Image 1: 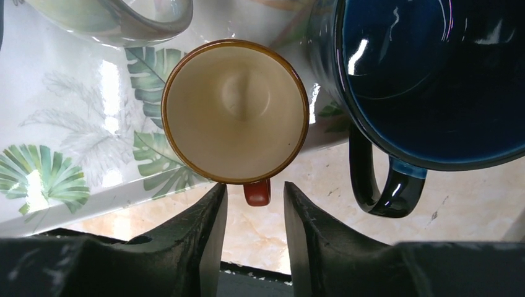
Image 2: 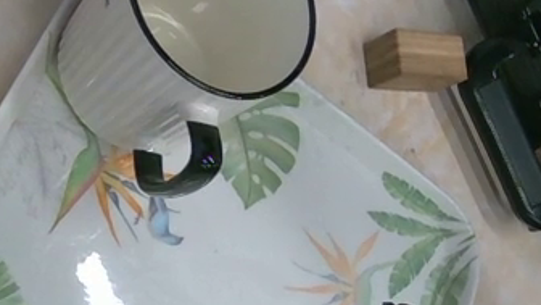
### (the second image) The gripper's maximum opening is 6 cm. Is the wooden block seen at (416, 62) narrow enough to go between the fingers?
yes

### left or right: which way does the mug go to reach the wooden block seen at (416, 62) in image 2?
right

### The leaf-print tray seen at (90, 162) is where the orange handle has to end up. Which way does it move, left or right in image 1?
left

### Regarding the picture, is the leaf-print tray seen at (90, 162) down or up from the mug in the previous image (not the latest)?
down

